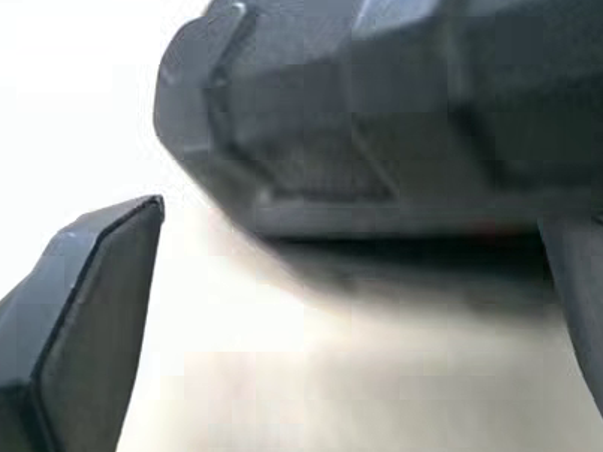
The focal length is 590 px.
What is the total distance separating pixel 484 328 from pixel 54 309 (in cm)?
8.4

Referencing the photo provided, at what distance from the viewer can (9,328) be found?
6.6 centimetres

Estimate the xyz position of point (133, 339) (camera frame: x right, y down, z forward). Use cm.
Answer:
(-2.5, 1.7, 8.9)

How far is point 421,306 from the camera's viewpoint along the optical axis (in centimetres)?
12.9

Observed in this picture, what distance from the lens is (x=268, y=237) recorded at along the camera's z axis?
0.460ft

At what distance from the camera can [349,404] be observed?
126 mm

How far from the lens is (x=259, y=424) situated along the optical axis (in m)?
0.131

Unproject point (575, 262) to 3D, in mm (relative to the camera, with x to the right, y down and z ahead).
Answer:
(41, 5, 89)

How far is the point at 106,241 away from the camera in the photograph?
0.080 metres

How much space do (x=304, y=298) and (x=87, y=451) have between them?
0.245 ft

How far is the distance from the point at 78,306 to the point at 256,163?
0.055 m

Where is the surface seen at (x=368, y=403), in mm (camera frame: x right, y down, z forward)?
(14, 36, 124)

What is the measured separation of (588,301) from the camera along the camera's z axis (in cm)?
8.6

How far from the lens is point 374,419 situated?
0.122 metres

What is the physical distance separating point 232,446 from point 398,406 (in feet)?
0.122

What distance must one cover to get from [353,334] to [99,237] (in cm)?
7.0

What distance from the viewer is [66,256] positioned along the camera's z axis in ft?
0.247
